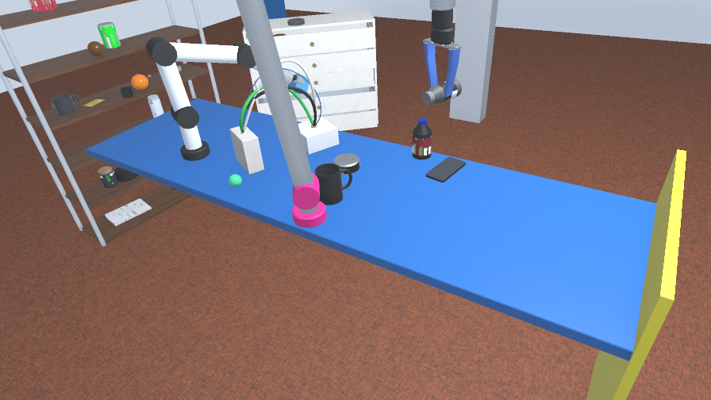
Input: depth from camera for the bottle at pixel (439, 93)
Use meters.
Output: About 1.1 meters
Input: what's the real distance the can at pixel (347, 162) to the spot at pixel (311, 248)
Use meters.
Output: About 0.9 meters
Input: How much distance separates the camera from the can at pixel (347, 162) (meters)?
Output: About 1.4 meters
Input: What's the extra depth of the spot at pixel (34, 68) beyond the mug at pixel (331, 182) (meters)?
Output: About 0.7 meters
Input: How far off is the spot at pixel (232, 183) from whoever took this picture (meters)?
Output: About 1.4 meters
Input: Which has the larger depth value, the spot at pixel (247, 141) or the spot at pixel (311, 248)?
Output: The spot at pixel (311, 248)
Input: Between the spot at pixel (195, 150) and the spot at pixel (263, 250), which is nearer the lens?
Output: The spot at pixel (195, 150)
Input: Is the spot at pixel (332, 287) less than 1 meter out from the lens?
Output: No
